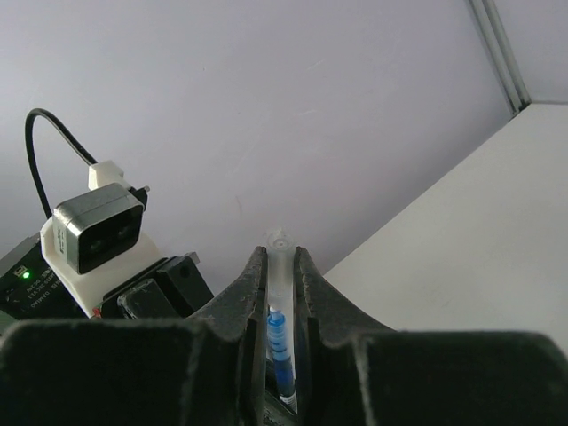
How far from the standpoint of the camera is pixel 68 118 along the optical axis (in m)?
0.589

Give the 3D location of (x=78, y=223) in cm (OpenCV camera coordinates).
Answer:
(-10.8, 0.5, 17.7)

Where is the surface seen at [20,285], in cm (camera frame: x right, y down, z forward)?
(-17.3, 4.7, 22.3)

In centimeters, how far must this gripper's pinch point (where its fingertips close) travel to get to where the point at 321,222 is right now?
61.7

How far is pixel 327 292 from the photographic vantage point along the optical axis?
0.313ft

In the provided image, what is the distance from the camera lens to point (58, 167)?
0.614 metres

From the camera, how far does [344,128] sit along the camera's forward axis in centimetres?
70.5

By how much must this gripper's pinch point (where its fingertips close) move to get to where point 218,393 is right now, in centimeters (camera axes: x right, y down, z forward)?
(-0.8, 0.9, -10.1)

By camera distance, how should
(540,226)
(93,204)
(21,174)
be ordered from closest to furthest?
(93,204)
(540,226)
(21,174)

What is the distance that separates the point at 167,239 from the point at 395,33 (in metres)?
0.602

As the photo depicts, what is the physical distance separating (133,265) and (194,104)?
47.2 centimetres

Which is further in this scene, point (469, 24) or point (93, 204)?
point (469, 24)

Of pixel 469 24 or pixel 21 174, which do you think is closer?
pixel 21 174

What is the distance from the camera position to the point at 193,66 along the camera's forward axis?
23.86 inches

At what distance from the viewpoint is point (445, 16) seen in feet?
2.212

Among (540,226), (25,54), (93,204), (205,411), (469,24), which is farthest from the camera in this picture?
(469,24)

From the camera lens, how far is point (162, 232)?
2.259ft

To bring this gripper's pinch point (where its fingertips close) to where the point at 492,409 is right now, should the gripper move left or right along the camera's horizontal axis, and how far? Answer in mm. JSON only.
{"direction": "right", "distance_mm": 20}

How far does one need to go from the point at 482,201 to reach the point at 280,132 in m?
0.385

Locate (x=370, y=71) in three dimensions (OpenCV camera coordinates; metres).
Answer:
(0.164, -0.278, 0.678)

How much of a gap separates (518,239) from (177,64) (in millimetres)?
612

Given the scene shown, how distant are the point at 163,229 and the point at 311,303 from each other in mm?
650

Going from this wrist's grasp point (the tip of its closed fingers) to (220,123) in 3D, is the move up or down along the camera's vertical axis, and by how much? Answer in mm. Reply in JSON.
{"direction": "up", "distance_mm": 183}

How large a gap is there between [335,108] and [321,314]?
0.656 metres

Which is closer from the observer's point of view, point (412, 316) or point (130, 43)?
point (412, 316)

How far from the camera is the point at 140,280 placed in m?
0.211

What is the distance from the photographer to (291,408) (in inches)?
7.31
